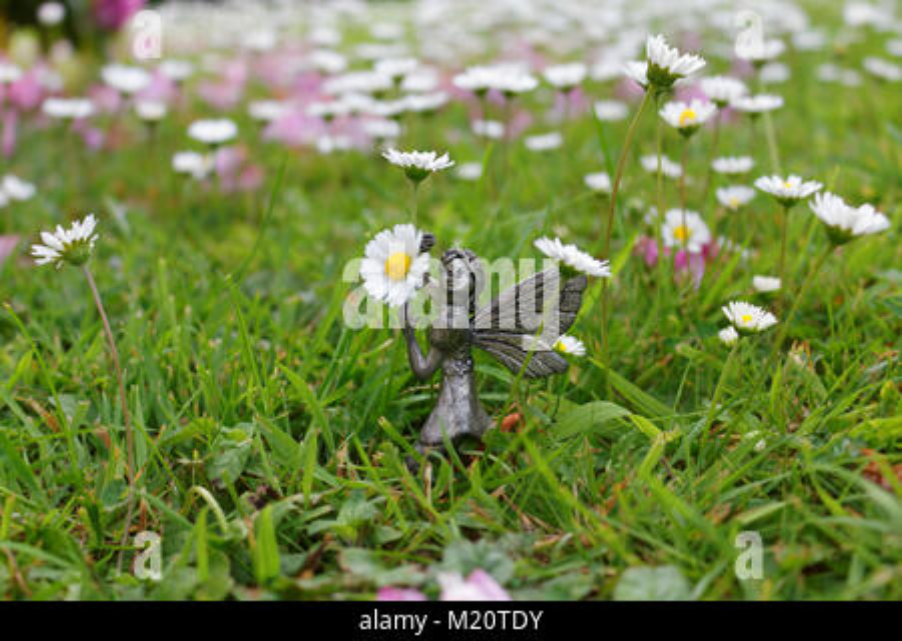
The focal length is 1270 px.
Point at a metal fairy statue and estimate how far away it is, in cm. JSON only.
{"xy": [486, 333], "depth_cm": 38.9}
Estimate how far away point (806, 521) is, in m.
0.35
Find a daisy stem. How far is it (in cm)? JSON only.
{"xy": [606, 247], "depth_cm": 40.7}
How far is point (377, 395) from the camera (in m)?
0.42
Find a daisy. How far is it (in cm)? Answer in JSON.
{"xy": [393, 265], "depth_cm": 36.8}
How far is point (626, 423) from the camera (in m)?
0.40
